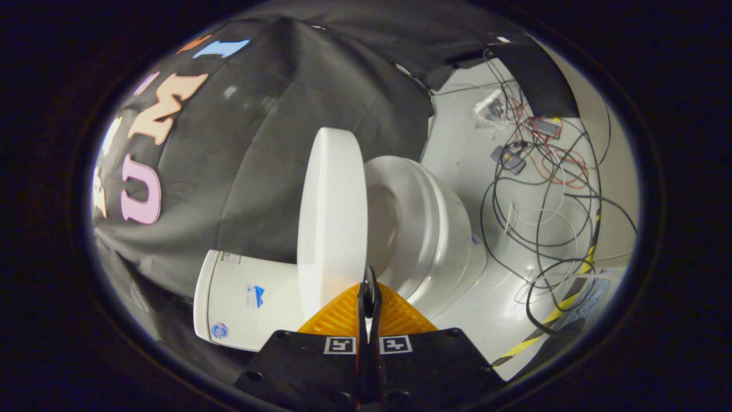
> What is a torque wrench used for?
It is used to tighten a bolt or nut to a set amount of turning force.
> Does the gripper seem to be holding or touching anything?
The gripper's fingers are right by the raised white toilet lid and may be touching it, but they don't clearly have anything gripped between them.
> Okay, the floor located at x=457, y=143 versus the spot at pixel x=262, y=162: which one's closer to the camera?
spot at pixel x=262, y=162
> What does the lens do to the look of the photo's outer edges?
The wide fisheye lens leaves a dark, rounded border around the view and bends the scene near it.
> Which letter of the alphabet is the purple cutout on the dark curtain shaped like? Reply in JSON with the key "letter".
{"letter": "U"}
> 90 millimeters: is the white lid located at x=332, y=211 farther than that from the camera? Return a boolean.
True
